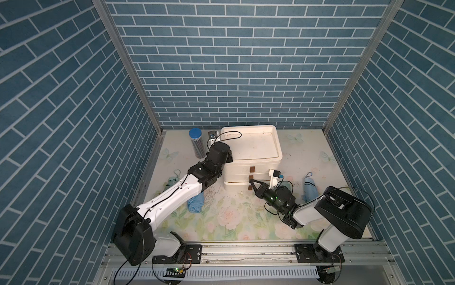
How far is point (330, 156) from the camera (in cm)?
110.6
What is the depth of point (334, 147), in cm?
119.7
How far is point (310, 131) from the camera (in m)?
1.245
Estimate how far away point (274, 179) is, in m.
0.796
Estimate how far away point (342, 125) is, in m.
1.103
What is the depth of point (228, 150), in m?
0.606
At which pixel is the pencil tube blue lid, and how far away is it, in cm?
(195, 134), 93.3 cm
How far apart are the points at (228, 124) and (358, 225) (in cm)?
94.9
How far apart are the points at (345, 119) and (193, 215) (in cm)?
103.3
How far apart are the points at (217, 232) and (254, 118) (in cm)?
72.9
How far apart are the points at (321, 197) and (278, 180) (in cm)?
25.6
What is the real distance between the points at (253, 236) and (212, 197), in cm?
27.5
